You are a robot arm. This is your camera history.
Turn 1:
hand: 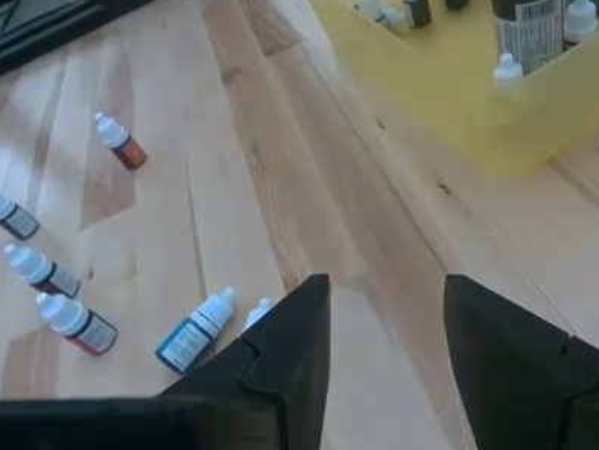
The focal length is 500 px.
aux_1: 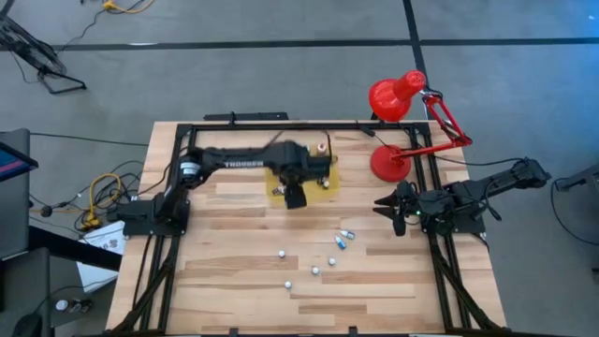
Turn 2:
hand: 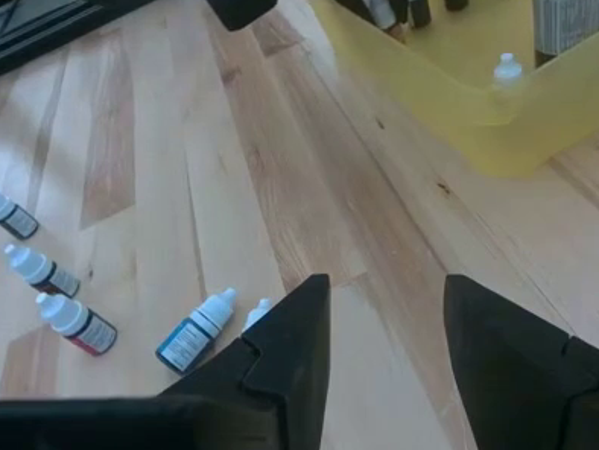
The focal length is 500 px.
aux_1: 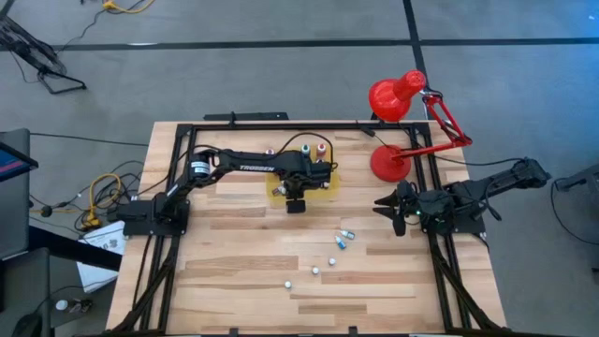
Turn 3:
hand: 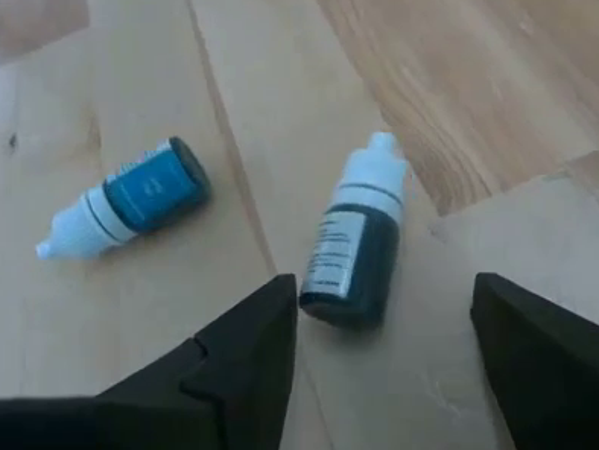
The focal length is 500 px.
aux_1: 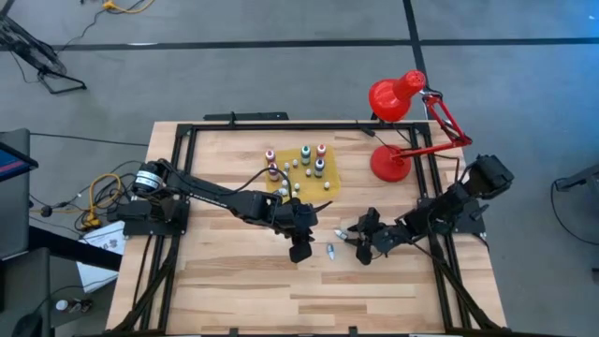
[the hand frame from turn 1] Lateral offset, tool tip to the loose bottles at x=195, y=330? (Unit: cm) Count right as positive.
-8.3
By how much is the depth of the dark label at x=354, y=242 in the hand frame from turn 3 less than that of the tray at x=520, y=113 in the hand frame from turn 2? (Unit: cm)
12.0
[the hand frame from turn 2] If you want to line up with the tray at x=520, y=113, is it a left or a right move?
right
